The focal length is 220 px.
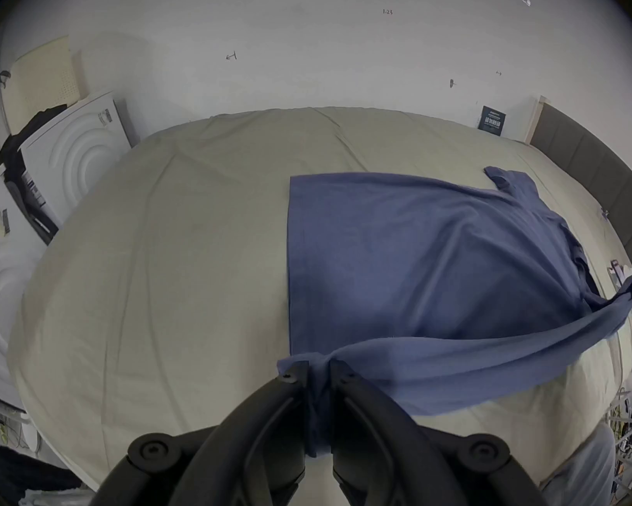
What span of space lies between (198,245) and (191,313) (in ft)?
0.34

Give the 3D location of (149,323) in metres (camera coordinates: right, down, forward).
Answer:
(-0.198, 0.079, 0.203)

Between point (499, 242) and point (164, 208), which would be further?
point (164, 208)

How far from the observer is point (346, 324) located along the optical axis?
0.673 feet

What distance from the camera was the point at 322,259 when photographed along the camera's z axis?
255 millimetres

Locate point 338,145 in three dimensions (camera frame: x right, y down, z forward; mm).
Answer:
(50, -241, 459)

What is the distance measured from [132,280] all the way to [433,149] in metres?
0.68

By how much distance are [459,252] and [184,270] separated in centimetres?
36.5

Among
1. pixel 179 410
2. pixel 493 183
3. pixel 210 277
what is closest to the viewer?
pixel 179 410

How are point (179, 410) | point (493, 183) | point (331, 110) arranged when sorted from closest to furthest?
1. point (179, 410)
2. point (493, 183)
3. point (331, 110)

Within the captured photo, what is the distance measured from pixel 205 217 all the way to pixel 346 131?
42.5 cm

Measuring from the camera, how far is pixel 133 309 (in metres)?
0.21

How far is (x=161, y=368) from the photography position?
0.17 meters

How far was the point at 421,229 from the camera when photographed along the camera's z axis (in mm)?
286

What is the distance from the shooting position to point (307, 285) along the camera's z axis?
0.769 feet

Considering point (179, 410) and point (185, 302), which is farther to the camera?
point (185, 302)

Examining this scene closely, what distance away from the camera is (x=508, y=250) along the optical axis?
252 millimetres

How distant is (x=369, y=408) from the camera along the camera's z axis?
63 mm

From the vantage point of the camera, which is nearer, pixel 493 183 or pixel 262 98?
pixel 493 183

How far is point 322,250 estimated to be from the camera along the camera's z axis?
0.26 metres

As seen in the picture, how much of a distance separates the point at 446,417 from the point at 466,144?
0.74 meters

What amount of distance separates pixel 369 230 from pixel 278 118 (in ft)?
1.91

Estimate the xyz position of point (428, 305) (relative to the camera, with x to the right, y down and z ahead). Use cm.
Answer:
(12.2, 5.6, 21.4)
